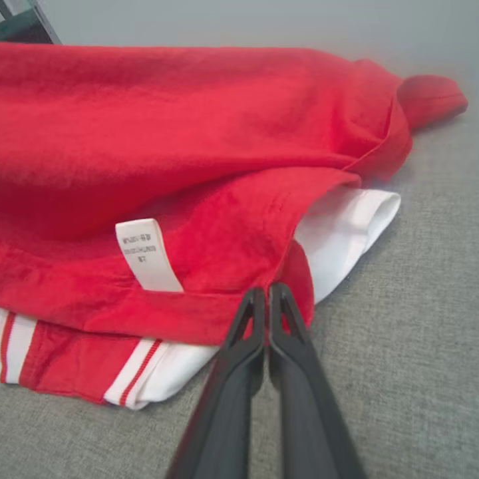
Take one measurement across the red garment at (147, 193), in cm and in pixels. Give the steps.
Physical size ≈ 13.6 cm
Edges: (143, 336), (152, 48)
Apparent size = √((152 - 143)² + (336 - 48)²) = 288 px
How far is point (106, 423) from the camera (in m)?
0.143
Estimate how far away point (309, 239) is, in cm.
15.0
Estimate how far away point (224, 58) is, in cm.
17.0
